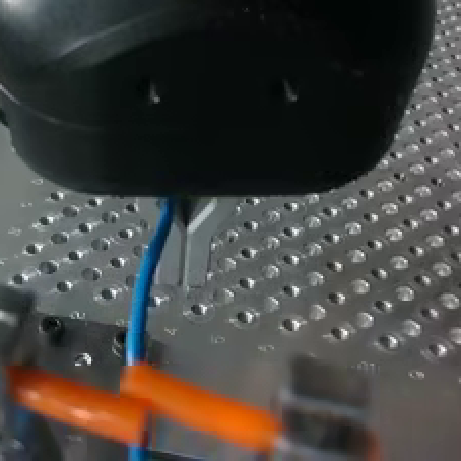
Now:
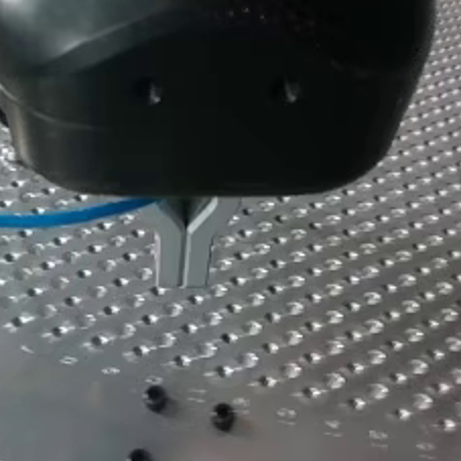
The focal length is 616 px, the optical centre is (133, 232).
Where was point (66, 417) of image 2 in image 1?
[393, 432]
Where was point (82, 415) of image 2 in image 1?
[408, 429]
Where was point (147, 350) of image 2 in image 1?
[442, 349]
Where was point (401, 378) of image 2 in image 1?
out of view
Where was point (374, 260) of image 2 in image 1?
out of view
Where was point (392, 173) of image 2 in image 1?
out of view
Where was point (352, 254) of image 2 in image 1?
out of view
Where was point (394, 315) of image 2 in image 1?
out of view
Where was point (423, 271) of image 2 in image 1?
out of view
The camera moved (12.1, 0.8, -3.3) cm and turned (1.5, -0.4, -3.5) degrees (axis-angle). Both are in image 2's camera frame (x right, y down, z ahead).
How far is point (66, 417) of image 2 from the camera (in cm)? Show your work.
In image 1: (393, 432)
Lens distortion: small
Corrected for the turn = (393, 432) rotated by (-1.5, 0.4, 3.5) degrees = (387, 466)
Disparity in x = 387 - 66 = 321 px
Pixels from centre = 387 - 133 = 254 px
Depth = (focal length * move right - pixels from centre * move ahead) / disparity = (616 * 12.1 - 254 * (-3.3)) / 321 = (7453.6 - (-838.2)) / 321 = 8291.8 / 321 = 25.8 cm
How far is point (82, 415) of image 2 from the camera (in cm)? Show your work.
In image 1: (408, 429)
Lens distortion: small
Corrected for the turn = (408, 429) rotated by (-1.5, 0.4, 3.5) degrees = (403, 464)
Disparity in x = 403 - 82 = 321 px
Pixels from centre = 403 - 133 = 270 px
Depth = (focal length * move right - pixels from centre * move ahead) / disparity = (616 * 12.1 - 270 * (-3.3)) / 321 = (7453.6 - (-891)) / 321 = 8344.6 / 321 = 26.0 cm
